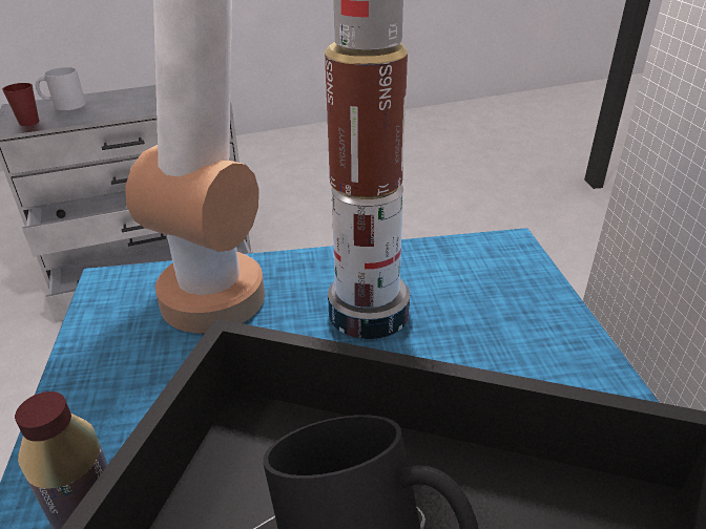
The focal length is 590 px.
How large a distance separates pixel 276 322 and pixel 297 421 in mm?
139

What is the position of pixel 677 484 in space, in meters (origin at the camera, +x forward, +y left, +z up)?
(0.453, -0.245, -0.167)

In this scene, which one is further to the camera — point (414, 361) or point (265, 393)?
point (265, 393)

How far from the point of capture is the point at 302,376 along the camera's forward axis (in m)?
0.505

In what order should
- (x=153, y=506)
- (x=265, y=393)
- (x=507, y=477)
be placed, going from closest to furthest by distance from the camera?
1. (x=153, y=506)
2. (x=507, y=477)
3. (x=265, y=393)

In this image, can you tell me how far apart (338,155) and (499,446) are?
27.4cm

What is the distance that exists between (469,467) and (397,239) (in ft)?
0.682

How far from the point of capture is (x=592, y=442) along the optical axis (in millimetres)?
454

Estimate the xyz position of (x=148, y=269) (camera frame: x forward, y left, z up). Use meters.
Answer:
(0.709, 0.245, -0.006)

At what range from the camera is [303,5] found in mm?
2732

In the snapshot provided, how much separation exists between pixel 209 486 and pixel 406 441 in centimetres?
16.1

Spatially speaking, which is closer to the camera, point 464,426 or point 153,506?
point 153,506

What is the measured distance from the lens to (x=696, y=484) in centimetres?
42.9

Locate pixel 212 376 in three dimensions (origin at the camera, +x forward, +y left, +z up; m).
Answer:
(0.496, 0.117, -0.094)

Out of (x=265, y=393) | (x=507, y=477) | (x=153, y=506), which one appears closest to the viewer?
(x=153, y=506)

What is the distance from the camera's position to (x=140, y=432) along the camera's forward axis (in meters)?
0.414

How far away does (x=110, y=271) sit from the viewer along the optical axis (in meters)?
0.706

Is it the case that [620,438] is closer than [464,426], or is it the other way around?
[620,438]

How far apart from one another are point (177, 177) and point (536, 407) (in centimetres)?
36.3

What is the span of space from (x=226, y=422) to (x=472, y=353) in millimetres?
242

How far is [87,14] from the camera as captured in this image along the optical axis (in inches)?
96.14

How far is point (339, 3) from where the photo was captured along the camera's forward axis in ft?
1.443

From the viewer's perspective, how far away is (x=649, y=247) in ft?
2.324
